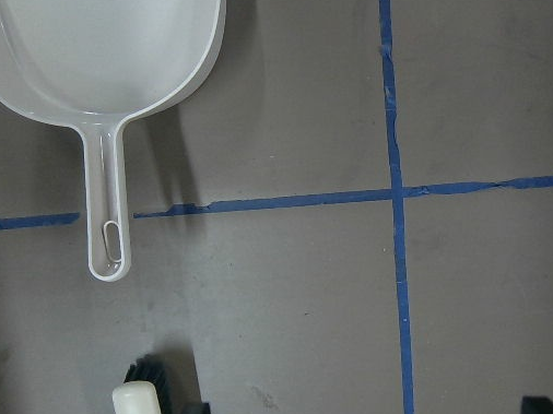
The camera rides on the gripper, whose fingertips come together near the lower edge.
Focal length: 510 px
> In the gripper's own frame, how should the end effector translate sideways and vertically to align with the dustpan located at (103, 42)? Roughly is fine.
Go 22 cm left and 20 cm up.
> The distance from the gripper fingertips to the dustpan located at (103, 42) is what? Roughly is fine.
Looks like 44 cm.
